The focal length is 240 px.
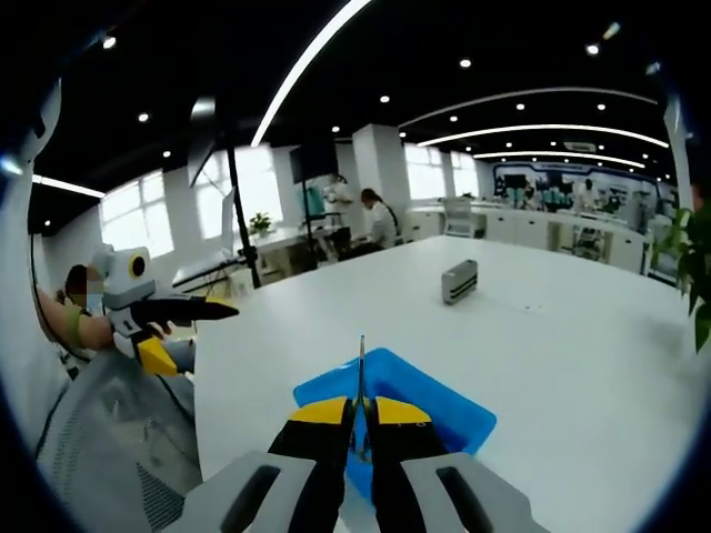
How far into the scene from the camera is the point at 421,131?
4.100 m

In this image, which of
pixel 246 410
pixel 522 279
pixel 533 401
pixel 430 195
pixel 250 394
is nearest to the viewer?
pixel 533 401

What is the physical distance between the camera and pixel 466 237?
8.664 feet

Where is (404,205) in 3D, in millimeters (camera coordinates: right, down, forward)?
(864, -1483, 4135)

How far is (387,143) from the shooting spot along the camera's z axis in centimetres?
357.9

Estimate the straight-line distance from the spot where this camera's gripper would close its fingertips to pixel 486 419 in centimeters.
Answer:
11.7

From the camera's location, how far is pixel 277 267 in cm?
321.7

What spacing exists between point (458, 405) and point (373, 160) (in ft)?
13.412

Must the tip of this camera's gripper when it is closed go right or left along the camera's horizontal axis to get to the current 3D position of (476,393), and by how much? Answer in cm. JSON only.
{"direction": "right", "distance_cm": 13.8}

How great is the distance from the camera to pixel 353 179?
4.481 metres

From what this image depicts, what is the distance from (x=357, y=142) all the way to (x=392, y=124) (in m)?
0.760

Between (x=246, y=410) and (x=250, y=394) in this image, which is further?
(x=250, y=394)

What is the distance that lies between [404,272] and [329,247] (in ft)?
5.694

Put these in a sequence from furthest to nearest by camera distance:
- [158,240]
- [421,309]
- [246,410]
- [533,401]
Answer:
1. [158,240]
2. [421,309]
3. [246,410]
4. [533,401]

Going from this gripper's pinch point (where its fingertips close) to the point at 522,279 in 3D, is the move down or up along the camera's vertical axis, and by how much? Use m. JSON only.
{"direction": "up", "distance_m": 0.079}

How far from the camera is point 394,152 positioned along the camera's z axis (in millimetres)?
3714

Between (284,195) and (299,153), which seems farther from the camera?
(284,195)

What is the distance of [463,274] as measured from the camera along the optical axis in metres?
0.457

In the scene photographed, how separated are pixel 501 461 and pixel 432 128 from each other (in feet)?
17.153

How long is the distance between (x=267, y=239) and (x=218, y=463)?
7.887 feet

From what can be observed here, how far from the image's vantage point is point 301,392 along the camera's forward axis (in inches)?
8.70

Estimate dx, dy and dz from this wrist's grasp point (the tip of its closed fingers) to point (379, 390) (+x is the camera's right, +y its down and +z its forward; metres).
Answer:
(0.022, 0.067, 0.143)

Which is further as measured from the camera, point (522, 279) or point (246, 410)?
point (522, 279)

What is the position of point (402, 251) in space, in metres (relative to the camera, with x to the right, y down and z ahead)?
(0.179, -0.138, 0.934)

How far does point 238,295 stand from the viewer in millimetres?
691

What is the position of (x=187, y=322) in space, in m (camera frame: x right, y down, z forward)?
(-0.220, 0.047, 0.241)

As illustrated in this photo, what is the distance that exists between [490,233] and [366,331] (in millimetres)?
2549
